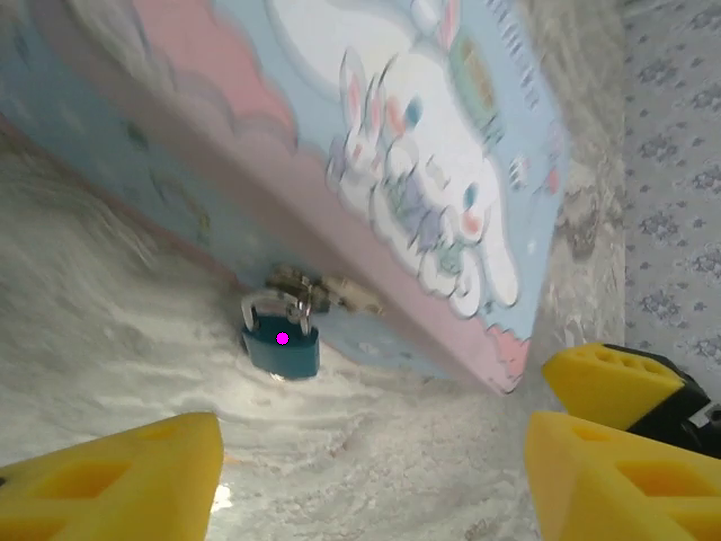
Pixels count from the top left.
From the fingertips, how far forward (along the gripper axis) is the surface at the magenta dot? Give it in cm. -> 5.2 centimetres
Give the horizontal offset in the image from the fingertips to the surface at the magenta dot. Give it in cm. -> left: 2.9 centimetres
